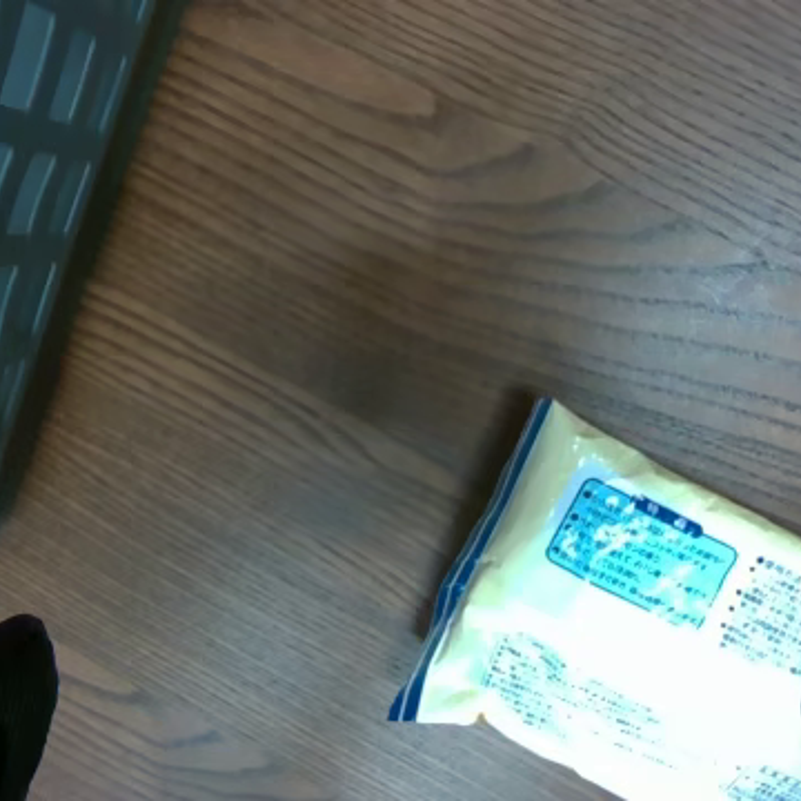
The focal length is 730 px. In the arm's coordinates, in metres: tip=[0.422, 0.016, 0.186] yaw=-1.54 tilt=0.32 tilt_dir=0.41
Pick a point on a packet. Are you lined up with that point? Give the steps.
Packet: pixel (635, 604)
Going straight down, the gripper lands at: (476, 413)
Offset right in the picture ≈ 0.060 m
Offset up in the picture ≈ -0.064 m
Picture right, in the arm's axes = (cos(yaw), sin(yaw)) = (cos(-1.54), sin(-1.54)) = (0.031, -1.000)
Picture up, in the arm's axes = (-sin(yaw), cos(yaw)) = (1.000, 0.031)
Move = offset right × picture right + offset up × picture up = 0.060 × (0.031, -1.000) + (-0.064) × (1.000, 0.031) = (-0.062, -0.062) m
Goal = tip + move = (0.422, 0.016) + (-0.062, -0.062) = (0.360, -0.046) m
Distance to move = √((-0.062)² + (-0.062)²) = 0.088 m
Lined up (within 0.02 m)? 0.088 ≥ 0.02, so no
